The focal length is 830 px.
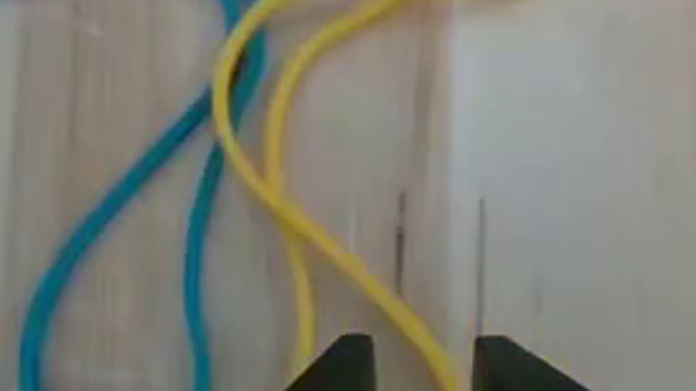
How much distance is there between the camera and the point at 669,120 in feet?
0.42

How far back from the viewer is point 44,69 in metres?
0.14

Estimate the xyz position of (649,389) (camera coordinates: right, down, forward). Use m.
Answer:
(0.044, 0.029, 0.119)

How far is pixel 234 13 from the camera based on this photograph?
137mm

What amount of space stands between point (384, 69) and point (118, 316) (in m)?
0.06

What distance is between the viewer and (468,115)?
130 millimetres

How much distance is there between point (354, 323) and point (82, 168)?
0.05 meters

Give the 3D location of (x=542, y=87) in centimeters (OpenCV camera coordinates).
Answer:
(3.1, -1.7, 13.1)

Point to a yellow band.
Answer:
(346, 262)

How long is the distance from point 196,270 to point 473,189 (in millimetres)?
44

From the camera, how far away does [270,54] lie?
13.5 centimetres

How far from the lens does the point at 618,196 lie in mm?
126

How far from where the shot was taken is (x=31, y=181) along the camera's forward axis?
0.13 meters

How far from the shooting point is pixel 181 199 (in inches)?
5.15

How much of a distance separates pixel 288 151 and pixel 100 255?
0.03 metres

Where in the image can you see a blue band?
[102, 245]
